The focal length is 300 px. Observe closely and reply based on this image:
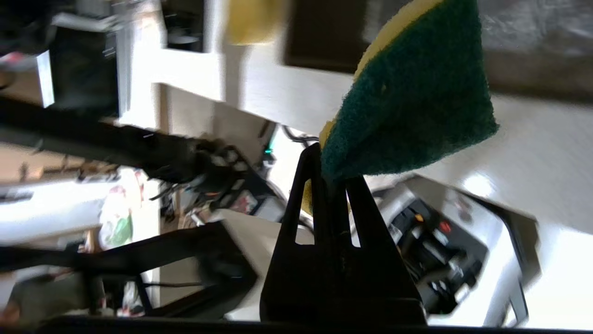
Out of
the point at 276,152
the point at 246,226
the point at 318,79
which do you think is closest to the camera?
the point at 246,226

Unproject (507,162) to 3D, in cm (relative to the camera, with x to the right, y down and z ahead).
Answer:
(20.1, -0.6, 28.1)

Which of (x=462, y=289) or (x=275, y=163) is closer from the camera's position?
(x=462, y=289)

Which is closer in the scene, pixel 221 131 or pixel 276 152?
pixel 276 152

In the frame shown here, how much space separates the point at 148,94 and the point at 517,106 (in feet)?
3.860

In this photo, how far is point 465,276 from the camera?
0.963 meters

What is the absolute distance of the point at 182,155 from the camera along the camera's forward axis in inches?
22.82

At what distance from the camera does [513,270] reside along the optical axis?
2.639ft

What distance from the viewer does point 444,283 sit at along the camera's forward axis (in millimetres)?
986

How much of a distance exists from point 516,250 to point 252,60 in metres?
0.831

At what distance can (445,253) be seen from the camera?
37.64 inches

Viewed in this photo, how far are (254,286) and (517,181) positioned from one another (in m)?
0.271

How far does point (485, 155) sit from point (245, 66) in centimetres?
48.4

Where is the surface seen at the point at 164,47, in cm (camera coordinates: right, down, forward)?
(-42.8, -39.0, 95.1)

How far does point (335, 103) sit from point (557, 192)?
274 millimetres

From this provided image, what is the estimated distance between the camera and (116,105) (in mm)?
1278

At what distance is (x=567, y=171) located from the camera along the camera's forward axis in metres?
0.248

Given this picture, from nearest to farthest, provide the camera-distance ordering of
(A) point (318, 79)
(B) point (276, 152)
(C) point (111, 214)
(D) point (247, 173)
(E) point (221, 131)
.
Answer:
(A) point (318, 79) → (D) point (247, 173) → (C) point (111, 214) → (B) point (276, 152) → (E) point (221, 131)

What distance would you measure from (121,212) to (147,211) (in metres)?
0.251

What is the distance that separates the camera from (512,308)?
33.21 inches

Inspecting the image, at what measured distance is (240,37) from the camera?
1.882 feet

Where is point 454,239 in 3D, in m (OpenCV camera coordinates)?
(0.486, 0.220, 0.916)

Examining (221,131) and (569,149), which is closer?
(569,149)
